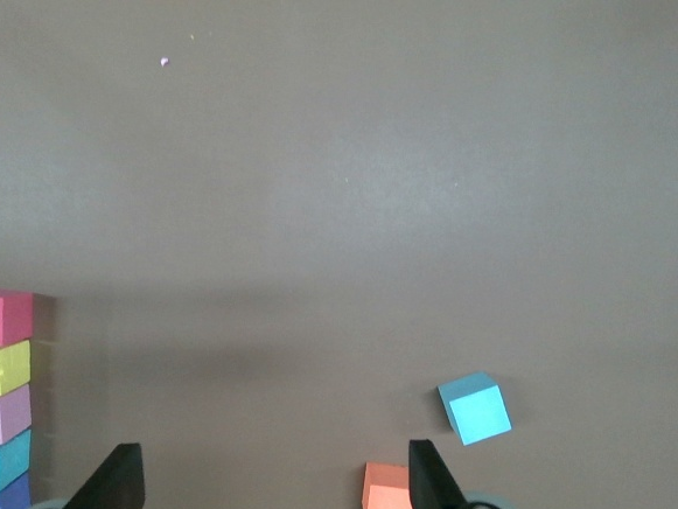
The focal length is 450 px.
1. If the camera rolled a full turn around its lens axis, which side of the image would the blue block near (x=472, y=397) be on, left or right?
right
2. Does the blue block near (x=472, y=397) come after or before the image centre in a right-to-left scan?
before
